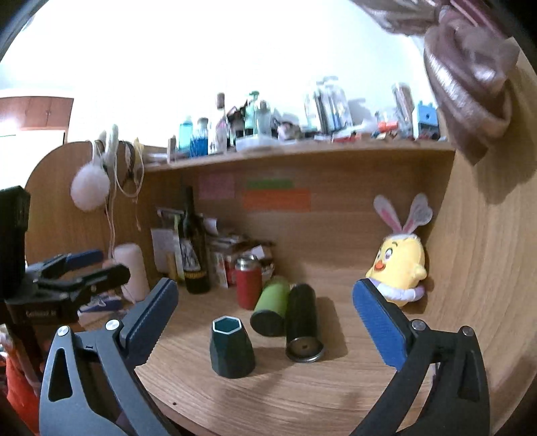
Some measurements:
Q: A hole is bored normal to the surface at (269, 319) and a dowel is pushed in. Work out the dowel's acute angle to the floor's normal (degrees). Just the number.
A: 86
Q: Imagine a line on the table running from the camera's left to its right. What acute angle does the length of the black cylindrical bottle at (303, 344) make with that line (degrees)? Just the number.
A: 86
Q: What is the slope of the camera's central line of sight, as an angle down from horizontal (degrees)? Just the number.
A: 8
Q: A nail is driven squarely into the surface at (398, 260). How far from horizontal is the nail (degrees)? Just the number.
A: 32
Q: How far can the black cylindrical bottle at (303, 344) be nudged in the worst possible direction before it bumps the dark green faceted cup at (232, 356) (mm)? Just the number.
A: 53
